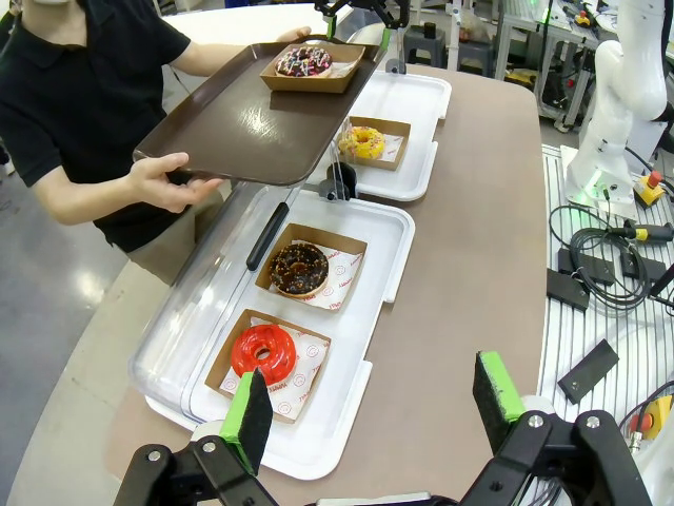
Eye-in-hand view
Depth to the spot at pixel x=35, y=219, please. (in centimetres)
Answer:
About 203 cm
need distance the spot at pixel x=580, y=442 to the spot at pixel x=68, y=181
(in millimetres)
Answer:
About 694 mm
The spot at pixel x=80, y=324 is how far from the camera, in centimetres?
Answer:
About 157 cm
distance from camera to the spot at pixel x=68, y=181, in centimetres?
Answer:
About 52 cm
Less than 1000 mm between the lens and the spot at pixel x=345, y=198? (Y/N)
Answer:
Y
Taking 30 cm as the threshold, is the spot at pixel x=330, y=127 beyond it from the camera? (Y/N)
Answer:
Y
